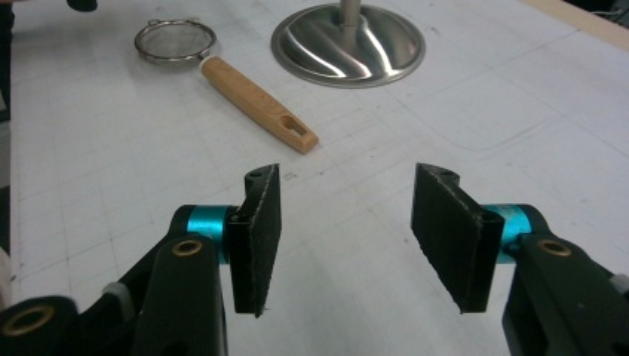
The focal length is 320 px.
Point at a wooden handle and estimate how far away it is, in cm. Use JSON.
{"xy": [248, 95], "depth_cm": 24.1}
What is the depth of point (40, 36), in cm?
32.8
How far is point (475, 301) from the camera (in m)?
0.078
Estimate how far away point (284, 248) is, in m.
0.185
